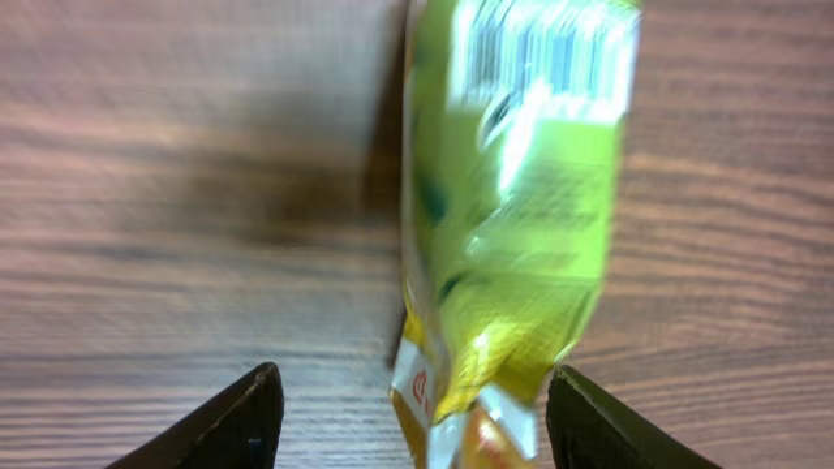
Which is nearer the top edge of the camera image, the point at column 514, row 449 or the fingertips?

The fingertips.

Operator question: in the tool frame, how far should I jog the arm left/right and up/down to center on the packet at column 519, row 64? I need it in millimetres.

Right by 20 mm, up by 67 mm.

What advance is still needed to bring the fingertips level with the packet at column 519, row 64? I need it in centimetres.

1.4 cm.

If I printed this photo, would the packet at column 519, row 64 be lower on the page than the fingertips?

No.

